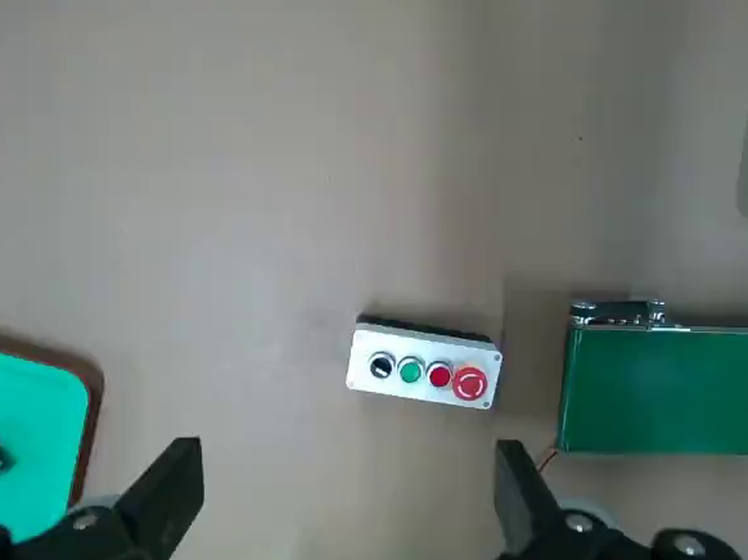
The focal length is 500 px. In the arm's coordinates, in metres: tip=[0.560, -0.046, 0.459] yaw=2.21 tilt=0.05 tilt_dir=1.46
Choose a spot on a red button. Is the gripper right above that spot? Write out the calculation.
Red button: at (469, 380)
Where the gripper would land: (365, 267)
Offset right in the picture: about 0.114 m
Offset up in the picture: about -0.116 m
Picture right, in the arm's axes = (cos(yaw), sin(yaw)) = (cos(2.21), sin(2.21)) = (-0.597, 0.803)
Picture up, in the arm's axes = (-sin(yaw), cos(yaw)) = (-0.803, -0.597)
Move = offset right * picture right + offset up * picture up = 0.114 * (-0.597, 0.803) + (-0.116) * (-0.803, -0.597) = (0.025, 0.161) m
New position = tip + move = (0.560, -0.046) + (0.025, 0.161) = (0.585, 0.115) m
Length of the move = sqrt(0.025^2 + 0.161^2) = 0.163 m
Lined up (within 0.02 m)? 0.163 >= 0.02, so no
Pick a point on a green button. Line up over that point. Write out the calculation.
Green button: at (409, 369)
Where the gripper would land: (365, 267)
Offset right in the picture: about 0.048 m
Offset up in the picture: about -0.104 m
Picture right, in the arm's axes = (cos(yaw), sin(yaw)) = (cos(2.21), sin(2.21)) = (-0.597, 0.803)
Picture up, in the arm's axes = (-sin(yaw), cos(yaw)) = (-0.803, -0.597)
Move = offset right * picture right + offset up * picture up = 0.048 * (-0.597, 0.803) + (-0.104) * (-0.803, -0.597) = (0.055, 0.101) m
New position = tip + move = (0.560, -0.046) + (0.055, 0.101) = (0.615, 0.055) m
Length of the move = sqrt(0.055^2 + 0.101^2) = 0.115 m
Lined up before moving (within 0.02 m)? 0.115 >= 0.02, so no
